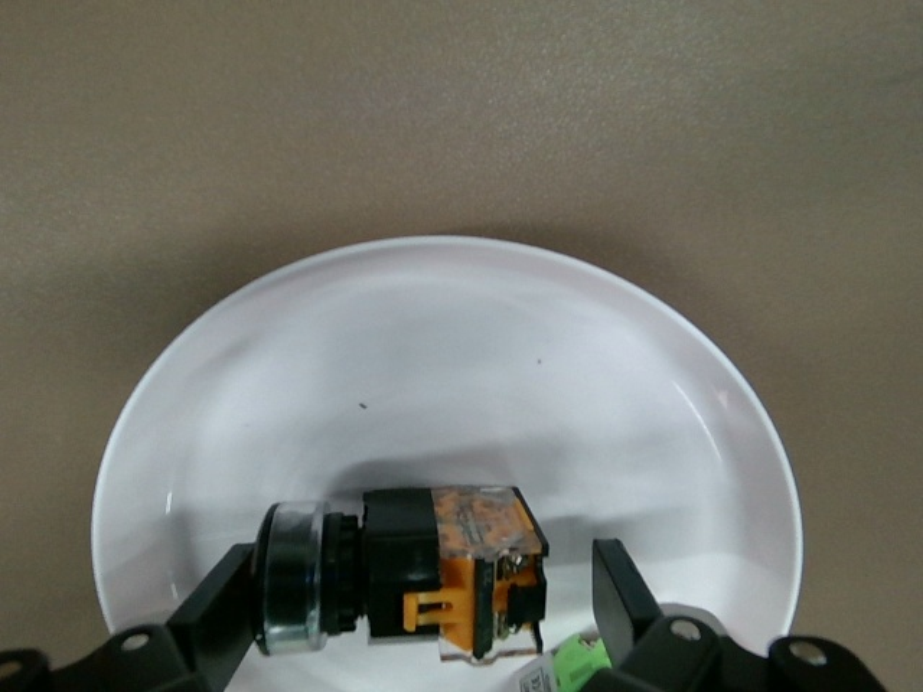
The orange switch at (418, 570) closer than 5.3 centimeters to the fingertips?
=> yes
